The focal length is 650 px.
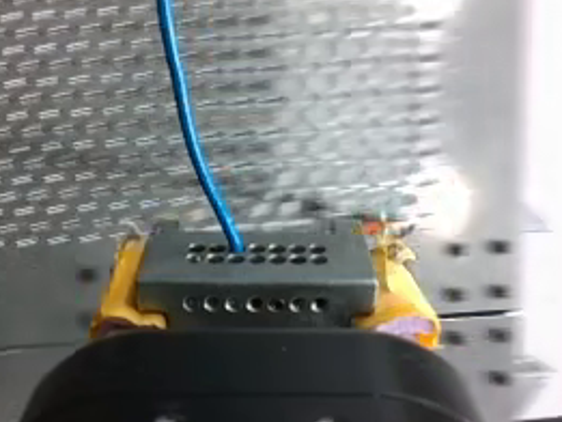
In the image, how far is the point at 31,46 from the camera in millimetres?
428

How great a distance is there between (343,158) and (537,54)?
0.151 m

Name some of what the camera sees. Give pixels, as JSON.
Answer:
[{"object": "blue cable", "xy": [190, 121]}, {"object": "grey connector", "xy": [231, 283]}]

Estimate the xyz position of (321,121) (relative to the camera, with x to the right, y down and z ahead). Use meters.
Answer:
(0.028, -0.061, 0.446)

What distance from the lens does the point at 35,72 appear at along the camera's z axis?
1.412 ft

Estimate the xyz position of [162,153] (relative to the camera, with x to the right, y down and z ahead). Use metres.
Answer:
(-0.081, -0.039, 0.441)

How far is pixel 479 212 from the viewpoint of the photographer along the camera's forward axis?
0.456 meters

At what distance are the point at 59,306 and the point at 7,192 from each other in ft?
0.281

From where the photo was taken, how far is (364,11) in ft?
1.439

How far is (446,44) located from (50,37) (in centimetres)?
26.3

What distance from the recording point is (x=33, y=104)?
1.420ft

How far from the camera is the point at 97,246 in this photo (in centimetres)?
44.3

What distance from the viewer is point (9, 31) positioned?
0.427 metres

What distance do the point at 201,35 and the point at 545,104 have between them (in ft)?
0.796

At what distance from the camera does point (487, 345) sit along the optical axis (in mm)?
462
